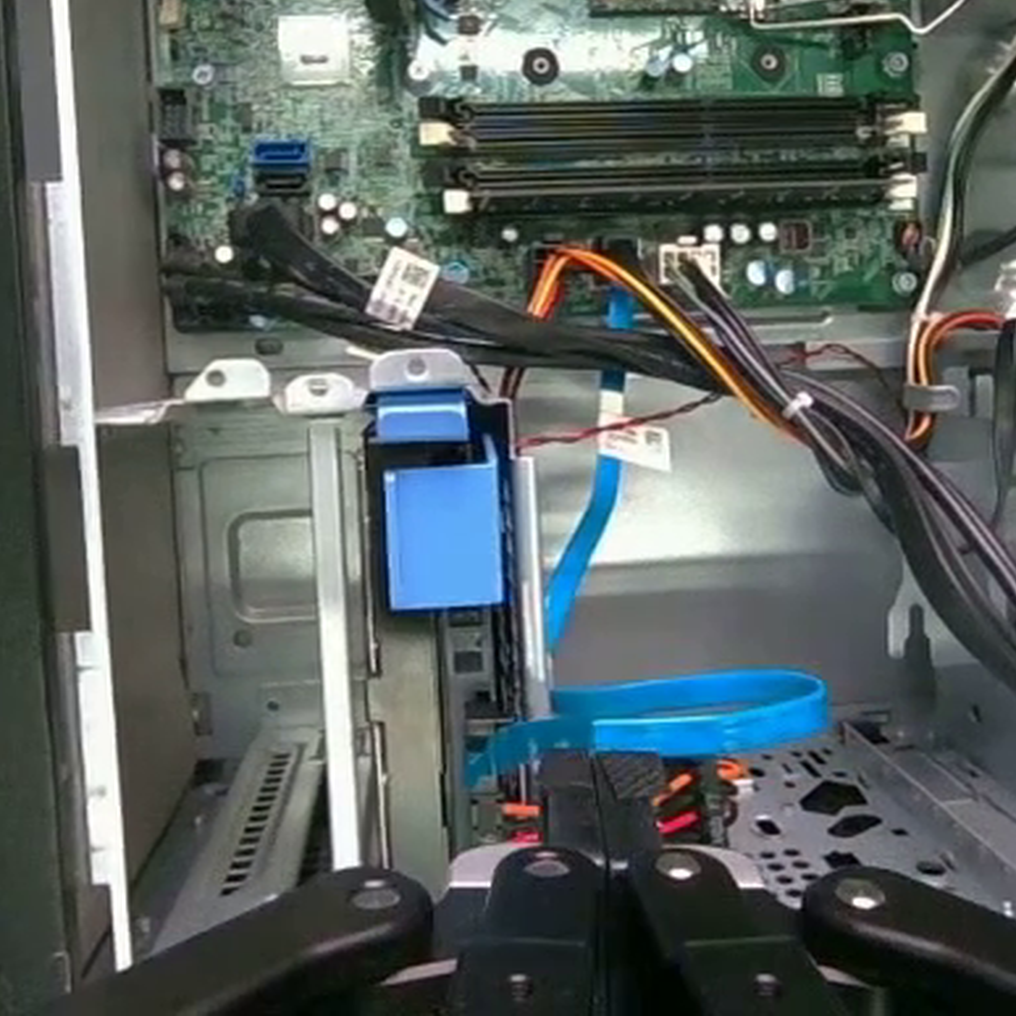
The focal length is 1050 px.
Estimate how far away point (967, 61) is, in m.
0.355
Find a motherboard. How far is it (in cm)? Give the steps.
Location: (476, 17)
Endpoints: (153, 32), (909, 32)
Apparent size = 909 - 153 = 756 px
Actual size ~ 24.4 cm
Distance from the camera = focal length * actual size / apparent size = 1050 * 24.4 / 756 = 33.9 cm
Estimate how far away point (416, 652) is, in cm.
19.8
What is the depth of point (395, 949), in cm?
10.1
